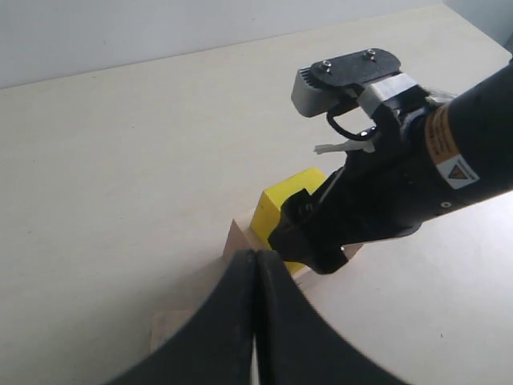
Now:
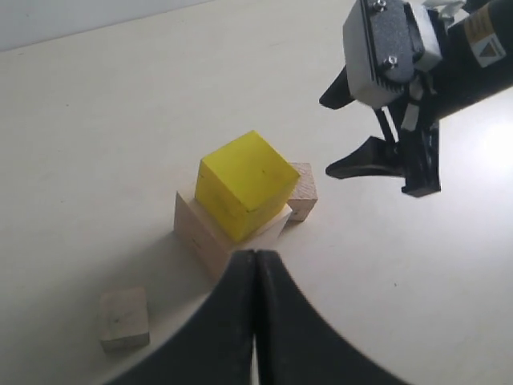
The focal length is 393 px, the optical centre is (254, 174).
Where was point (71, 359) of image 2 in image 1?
[119, 373]
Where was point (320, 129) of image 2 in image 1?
hidden
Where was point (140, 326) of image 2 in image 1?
hidden
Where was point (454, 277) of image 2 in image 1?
[503, 335]
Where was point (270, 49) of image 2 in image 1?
hidden
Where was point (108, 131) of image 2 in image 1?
[168, 155]
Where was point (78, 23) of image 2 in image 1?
[148, 54]
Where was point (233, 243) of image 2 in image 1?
hidden
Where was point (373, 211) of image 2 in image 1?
[421, 257]
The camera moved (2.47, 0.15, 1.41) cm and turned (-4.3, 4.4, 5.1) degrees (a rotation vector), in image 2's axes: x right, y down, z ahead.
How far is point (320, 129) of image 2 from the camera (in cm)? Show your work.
In image 1: hidden, so can't triangulate
Estimated depth ≈ 55.8 cm
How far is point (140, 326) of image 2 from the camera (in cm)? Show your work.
In image 1: hidden, so can't triangulate
Estimated depth ≈ 33.2 cm
